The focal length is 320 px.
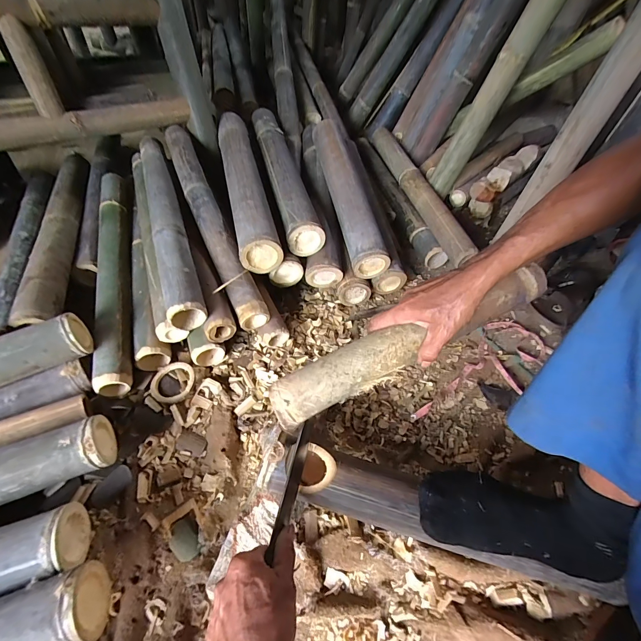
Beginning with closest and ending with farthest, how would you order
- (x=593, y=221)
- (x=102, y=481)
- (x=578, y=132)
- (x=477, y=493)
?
1. (x=593, y=221)
2. (x=477, y=493)
3. (x=102, y=481)
4. (x=578, y=132)

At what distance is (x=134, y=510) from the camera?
1.589 feet

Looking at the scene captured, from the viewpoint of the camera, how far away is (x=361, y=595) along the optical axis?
44.4cm

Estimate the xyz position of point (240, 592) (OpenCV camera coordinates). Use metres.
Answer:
(-0.077, 0.262, 0.311)

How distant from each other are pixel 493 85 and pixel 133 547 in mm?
1190

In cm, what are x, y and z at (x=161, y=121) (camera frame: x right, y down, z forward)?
(-42.6, -53.2, 86.5)

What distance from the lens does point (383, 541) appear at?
478mm

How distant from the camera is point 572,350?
0.873 ft

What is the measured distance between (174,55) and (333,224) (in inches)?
23.92

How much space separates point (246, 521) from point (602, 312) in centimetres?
46.1

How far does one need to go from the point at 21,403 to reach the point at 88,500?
19.2 centimetres

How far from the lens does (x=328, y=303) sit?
766 millimetres

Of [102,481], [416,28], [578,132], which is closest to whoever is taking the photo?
[102,481]

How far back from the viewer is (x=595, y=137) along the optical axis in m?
0.69

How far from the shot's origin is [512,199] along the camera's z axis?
1.00 metres

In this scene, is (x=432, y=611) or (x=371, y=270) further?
(x=371, y=270)

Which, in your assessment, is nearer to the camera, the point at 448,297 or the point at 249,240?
the point at 448,297

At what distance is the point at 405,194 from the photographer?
933 millimetres

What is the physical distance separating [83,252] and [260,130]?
59.2 cm

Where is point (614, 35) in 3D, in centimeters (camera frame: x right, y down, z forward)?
(63.2, -61.3, 69.5)

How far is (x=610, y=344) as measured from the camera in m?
0.24

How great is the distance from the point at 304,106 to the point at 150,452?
4.103ft

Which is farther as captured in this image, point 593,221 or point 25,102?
point 25,102
